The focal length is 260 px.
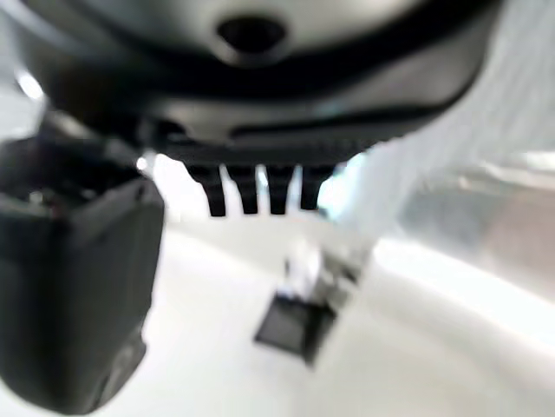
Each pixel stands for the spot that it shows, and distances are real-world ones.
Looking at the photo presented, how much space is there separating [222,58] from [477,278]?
1.040 feet

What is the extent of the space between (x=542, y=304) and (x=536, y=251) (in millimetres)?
46

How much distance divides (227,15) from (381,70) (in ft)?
0.09

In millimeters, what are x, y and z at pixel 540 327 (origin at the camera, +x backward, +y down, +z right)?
(-209, 89, 214)

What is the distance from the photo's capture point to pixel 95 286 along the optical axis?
6.4 centimetres

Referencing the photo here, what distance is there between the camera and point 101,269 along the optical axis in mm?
63

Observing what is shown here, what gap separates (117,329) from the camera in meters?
0.08

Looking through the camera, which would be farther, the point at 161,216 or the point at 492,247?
the point at 492,247

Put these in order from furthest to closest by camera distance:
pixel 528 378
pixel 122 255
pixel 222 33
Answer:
1. pixel 528 378
2. pixel 122 255
3. pixel 222 33

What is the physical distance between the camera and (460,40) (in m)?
0.04

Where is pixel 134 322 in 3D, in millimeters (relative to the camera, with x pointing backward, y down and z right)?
(-86, 35, -47)

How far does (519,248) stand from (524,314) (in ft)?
0.20

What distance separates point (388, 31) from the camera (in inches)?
1.65

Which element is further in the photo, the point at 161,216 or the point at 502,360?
the point at 502,360

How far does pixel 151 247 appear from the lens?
80mm

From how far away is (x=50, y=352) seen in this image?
0.203 ft

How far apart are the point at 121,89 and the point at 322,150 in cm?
4.5

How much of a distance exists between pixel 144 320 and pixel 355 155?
89 millimetres

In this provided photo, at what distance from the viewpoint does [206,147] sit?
64 mm

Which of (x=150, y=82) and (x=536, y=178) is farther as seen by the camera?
(x=536, y=178)

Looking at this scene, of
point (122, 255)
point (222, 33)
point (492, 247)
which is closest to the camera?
point (222, 33)

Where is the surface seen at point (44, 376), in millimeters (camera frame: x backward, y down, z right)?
(-65, 40, -58)

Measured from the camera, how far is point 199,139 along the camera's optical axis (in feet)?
0.20
